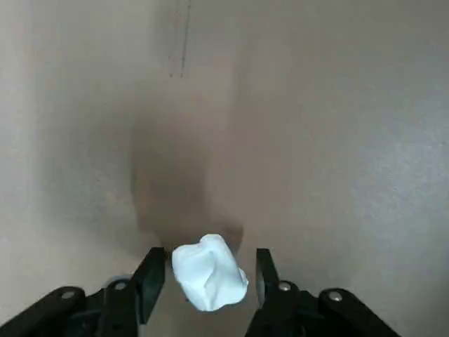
width of the modeling clay sample?
approx. 3.1 cm
